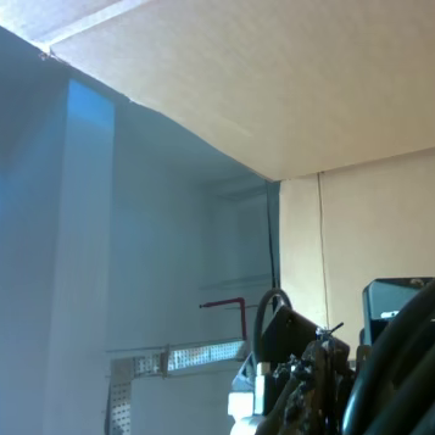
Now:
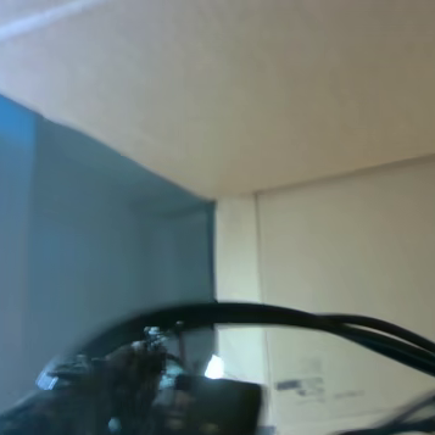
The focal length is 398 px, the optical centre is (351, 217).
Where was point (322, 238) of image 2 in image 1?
[385, 218]
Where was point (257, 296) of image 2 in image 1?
[320, 275]
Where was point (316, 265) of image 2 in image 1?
[378, 245]
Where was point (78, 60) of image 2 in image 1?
[162, 42]
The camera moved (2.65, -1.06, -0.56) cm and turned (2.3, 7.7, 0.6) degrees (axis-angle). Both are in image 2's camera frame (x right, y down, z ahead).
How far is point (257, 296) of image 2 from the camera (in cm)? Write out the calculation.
Match in image 1: (320, 275)
Lens distortion: small
Corrected for the turn = (320, 275) rotated by (-2.3, -7.7, -0.6) degrees = (266, 293)
Shift in x = 266 - 257 = 9 px, too small to triangulate
Depth: about 113.1 cm
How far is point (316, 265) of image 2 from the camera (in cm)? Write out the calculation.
Match in image 1: (378, 245)
Lens distortion: small
Corrected for the turn = (378, 245) rotated by (-2.3, -7.7, -0.6) degrees = (325, 261)
Shift in x = 325 - 316 = 9 px, too small to triangulate
Depth: about 111.2 cm
